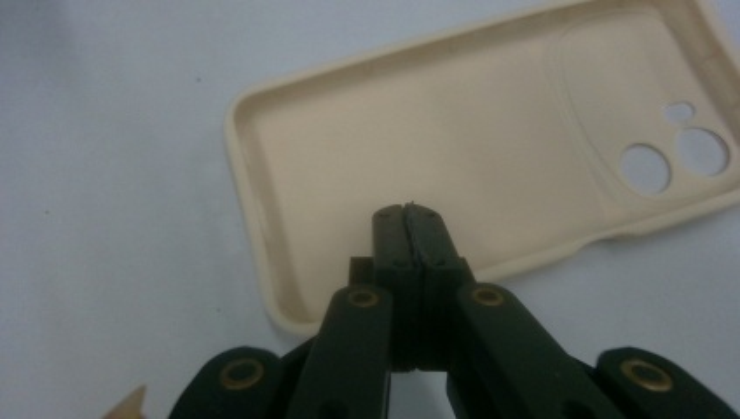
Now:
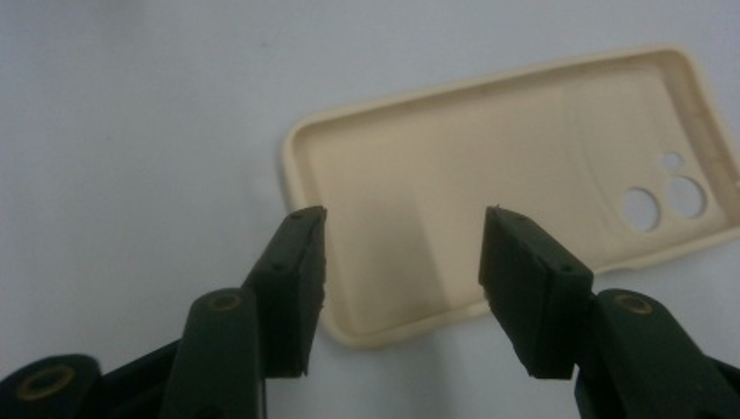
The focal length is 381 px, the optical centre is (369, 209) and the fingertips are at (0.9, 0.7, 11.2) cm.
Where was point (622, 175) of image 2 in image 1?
[620, 131]
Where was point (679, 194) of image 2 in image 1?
[694, 148]
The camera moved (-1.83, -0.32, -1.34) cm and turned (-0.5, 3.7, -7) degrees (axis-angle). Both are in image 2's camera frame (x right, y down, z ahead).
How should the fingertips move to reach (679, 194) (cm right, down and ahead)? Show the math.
Match in image 1: (694, 148)
Lens distortion: small
Without the rotation = (694, 148) rotated by (0.5, -3.7, 7) degrees = (659, 184)
Disparity in x = 659 - 679 = -20 px
Pixels from centre = 659 - 369 = 290 px
Depth = (focal length × move right - pixels from centre × move ahead) / disparity = (381 × (-1.83) - 290 × (-1.34)) / (-20) = (-697.23 - (-388.6)) / (-20) = -308.63 / (-20) = 15.4 cm
Right of the camera ≈ 12.7 cm
Down from the camera ≈ -0.6 cm
From the fingertips = (right, down, depth) - fingertips = (12.7, -0.6, 15.4) - (0.9, 0.7, 11.2) = (11.8, -1.3, 4.2) cm
Between the fingers? no
